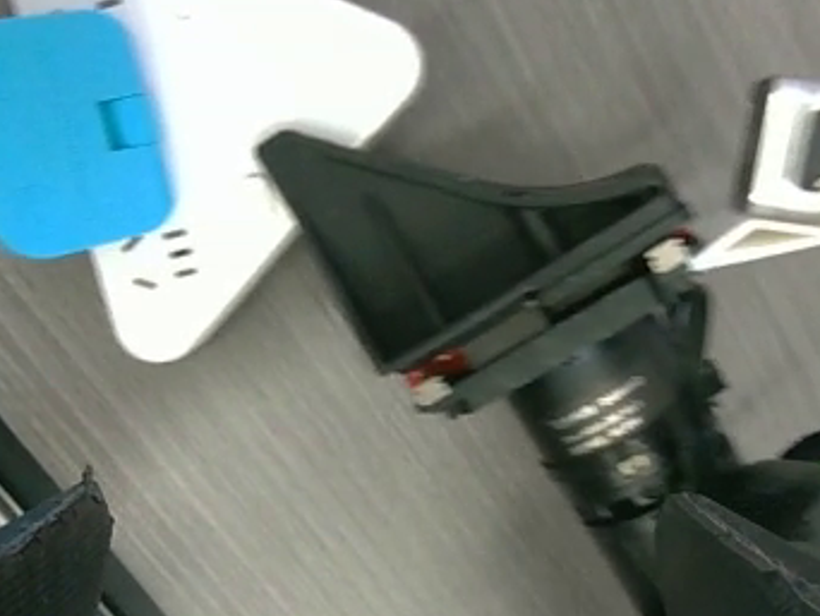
Follow the gripper's pointing line: does it get within 2.4 cm of the white triangular socket block at 252,53? Answer yes or no.
No.
Teleop check — nudging the hand 8 cm forward, would it still be short of the white triangular socket block at 252,53? Answer yes or no.
Yes.
